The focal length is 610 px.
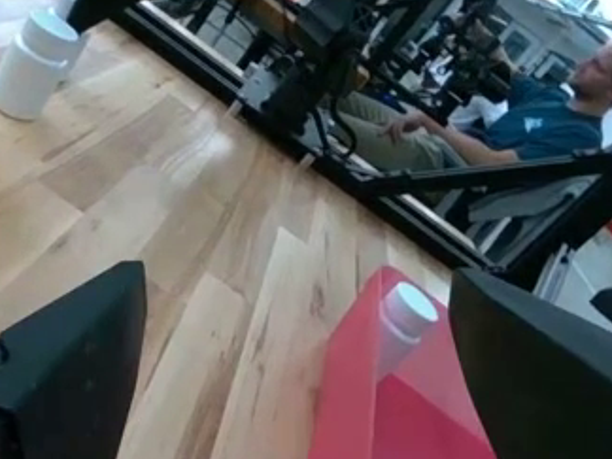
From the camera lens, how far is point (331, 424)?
13.66 inches

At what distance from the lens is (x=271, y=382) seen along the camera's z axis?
15.05 inches

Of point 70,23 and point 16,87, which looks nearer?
point 16,87

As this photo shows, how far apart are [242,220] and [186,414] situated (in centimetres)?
23.6

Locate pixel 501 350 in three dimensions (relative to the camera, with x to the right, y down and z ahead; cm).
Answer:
(2.8, 1.8, 9.4)

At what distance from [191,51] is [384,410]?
511 mm

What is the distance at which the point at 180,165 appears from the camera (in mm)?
529

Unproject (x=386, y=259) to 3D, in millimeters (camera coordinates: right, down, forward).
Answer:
(86, 32, 680)

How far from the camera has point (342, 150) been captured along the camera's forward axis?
0.812m

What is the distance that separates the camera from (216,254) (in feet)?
1.496

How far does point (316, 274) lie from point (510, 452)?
45.0 cm

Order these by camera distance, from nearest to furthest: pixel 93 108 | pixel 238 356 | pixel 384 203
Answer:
1. pixel 238 356
2. pixel 93 108
3. pixel 384 203

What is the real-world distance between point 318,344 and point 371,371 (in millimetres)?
123

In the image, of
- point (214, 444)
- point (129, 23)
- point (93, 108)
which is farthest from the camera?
point (129, 23)

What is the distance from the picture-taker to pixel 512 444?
9.2cm

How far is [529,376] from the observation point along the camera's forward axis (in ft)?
0.285

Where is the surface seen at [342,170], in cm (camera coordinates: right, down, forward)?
(4.4, -7.4, 76.6)

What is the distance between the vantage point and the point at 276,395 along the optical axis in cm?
37.7

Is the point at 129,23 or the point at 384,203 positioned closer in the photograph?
the point at 129,23

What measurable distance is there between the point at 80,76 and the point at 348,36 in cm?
30.5

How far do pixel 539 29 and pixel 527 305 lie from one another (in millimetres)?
5007

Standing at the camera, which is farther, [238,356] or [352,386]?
[238,356]

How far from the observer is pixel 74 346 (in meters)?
0.073
